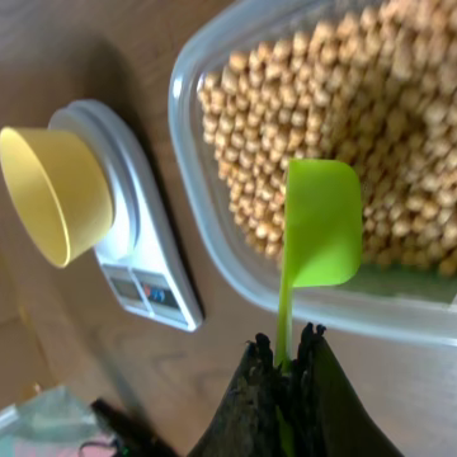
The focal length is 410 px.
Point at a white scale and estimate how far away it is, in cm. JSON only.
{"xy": [136, 251], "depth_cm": 37.7}
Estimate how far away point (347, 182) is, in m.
0.13
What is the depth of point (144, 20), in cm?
28.9
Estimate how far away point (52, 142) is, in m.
0.31
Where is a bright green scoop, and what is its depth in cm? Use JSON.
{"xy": [323, 196], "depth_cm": 12.5}
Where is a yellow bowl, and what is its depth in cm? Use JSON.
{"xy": [52, 169], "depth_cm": 29.6}
